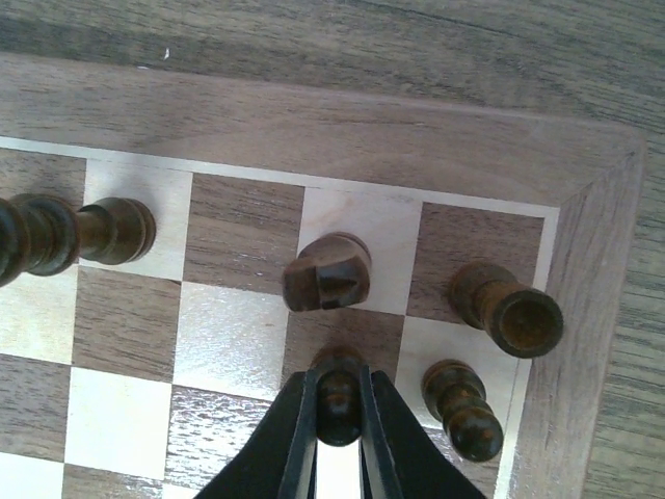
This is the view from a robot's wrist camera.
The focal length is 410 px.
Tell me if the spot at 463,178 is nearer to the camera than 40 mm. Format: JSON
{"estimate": false}
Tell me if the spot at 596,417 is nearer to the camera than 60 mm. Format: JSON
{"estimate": false}
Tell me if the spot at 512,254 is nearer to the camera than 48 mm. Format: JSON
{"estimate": false}
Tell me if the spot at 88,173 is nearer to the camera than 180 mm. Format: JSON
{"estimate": true}
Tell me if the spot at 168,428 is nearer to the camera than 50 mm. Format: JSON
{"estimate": false}
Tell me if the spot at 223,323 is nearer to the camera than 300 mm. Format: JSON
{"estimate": true}
